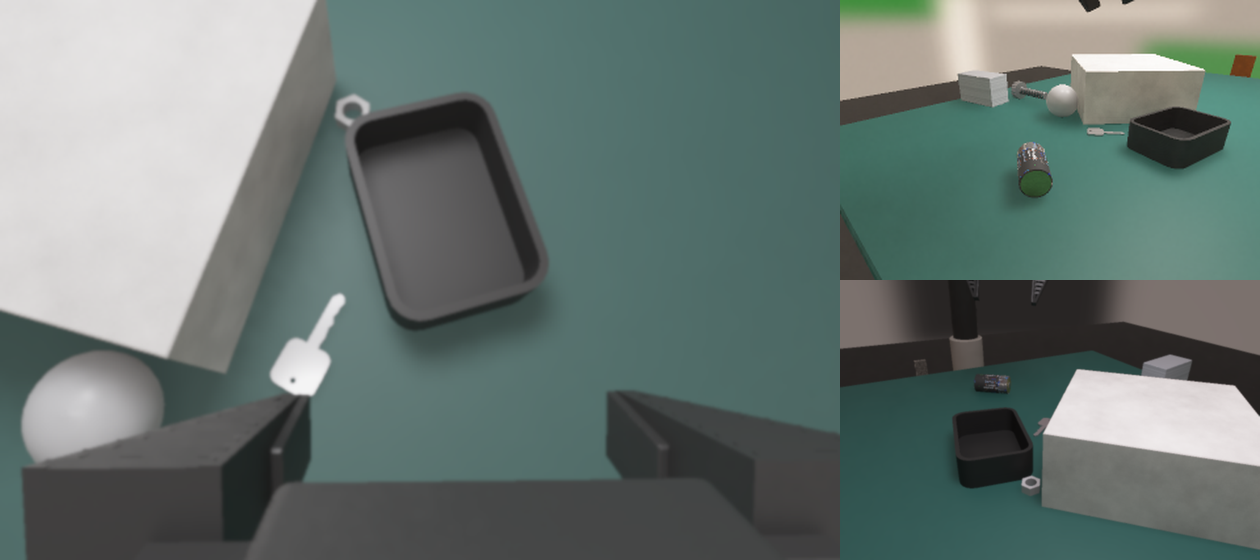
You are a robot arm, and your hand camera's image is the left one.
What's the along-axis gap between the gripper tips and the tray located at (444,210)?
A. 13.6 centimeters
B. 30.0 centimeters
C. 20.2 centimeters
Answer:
C
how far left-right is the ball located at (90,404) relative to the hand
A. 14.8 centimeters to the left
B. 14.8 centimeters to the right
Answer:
A
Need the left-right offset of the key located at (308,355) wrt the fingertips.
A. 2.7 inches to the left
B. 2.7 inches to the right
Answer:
A
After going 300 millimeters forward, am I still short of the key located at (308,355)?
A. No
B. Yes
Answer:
A
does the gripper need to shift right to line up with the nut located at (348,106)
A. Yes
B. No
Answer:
B
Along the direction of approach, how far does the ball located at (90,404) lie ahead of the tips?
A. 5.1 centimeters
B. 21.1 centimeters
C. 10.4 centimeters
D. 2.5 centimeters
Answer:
C
